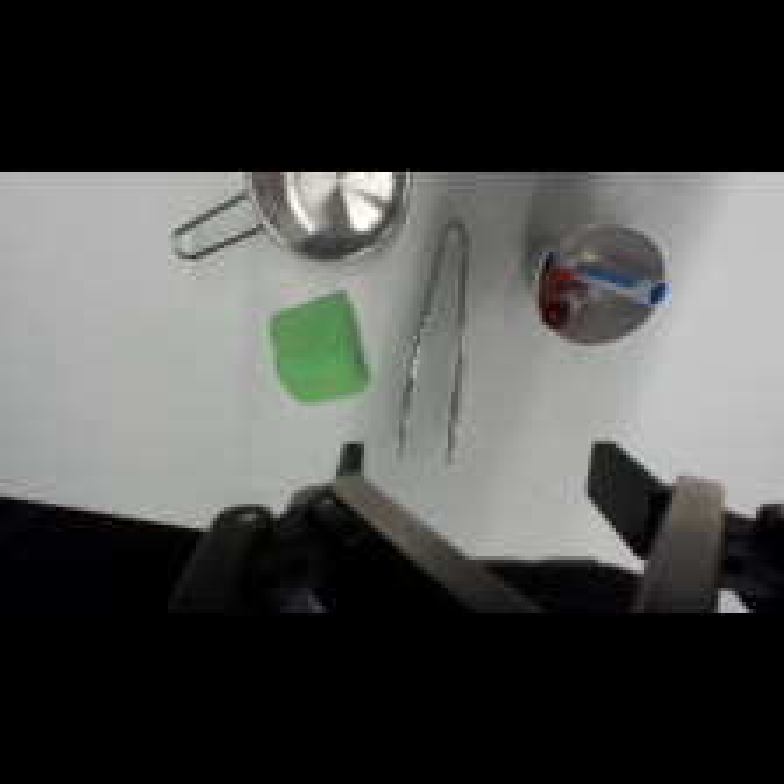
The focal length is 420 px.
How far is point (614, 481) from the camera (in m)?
0.13
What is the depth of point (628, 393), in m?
0.44
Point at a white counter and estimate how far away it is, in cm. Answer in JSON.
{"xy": [124, 369], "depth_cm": 47.4}
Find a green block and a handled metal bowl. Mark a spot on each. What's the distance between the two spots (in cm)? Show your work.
Green block: pixel (320, 348), depth ≈ 40.9 cm
Handled metal bowl: pixel (327, 208), depth ≈ 39.5 cm
Offset in the image plane ≈ 13.0 cm
Depth offset = 40.9 − 39.5 = 1.4 cm
Total distance = √(offset in the image plane² + depth offset²) = √(13.0² + 1.4²) = 13.1 cm
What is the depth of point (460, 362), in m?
0.44
